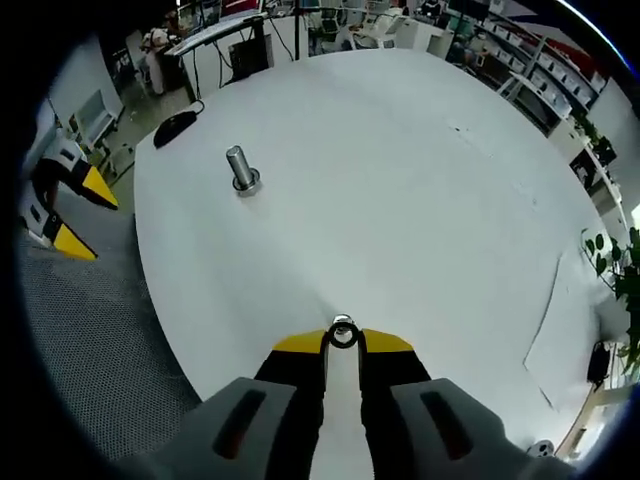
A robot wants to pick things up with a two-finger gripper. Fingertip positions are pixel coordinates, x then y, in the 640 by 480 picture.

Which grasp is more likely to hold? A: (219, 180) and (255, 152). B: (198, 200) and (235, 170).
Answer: A

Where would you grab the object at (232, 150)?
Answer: [[225, 178], [256, 162]]

